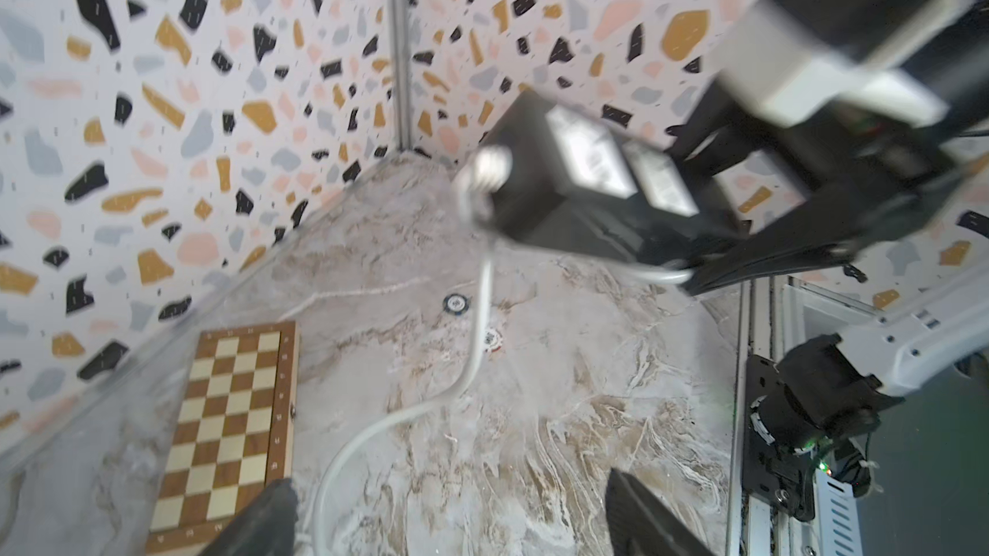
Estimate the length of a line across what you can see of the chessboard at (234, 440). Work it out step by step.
Actual size ~ 13.7 cm
Edge pixels: (177, 426), (291, 455)
Size in pixels = sqrt((291 - 177)**2 + (455 - 426)**2) = 118 px
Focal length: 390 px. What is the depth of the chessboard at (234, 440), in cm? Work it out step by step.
Distance from the camera = focal length * actual size / size in pixels = 390 * 13.7 / 118 = 45.3 cm
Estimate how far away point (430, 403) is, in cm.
50.1
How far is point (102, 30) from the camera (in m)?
0.40
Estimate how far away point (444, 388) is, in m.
0.52
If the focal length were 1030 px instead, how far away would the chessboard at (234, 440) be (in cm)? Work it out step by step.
Distance from the camera = focal length * actual size / size in pixels = 1030 * 13.7 / 118 = 119.6 cm
